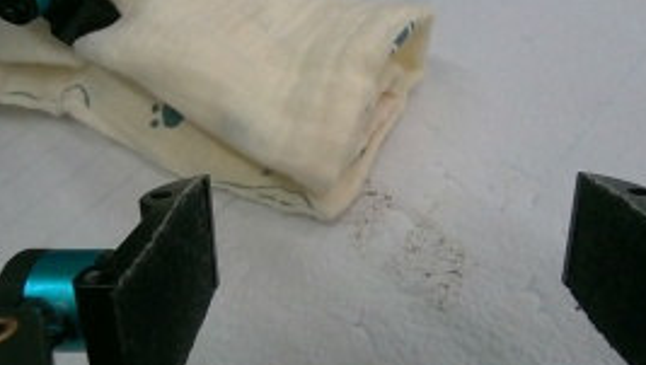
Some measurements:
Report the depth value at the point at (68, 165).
Approx. 199 mm
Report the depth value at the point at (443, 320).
Approx. 138 mm
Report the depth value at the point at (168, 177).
Approx. 186 mm
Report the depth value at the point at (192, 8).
Approx. 168 mm
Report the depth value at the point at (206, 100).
Approx. 158 mm
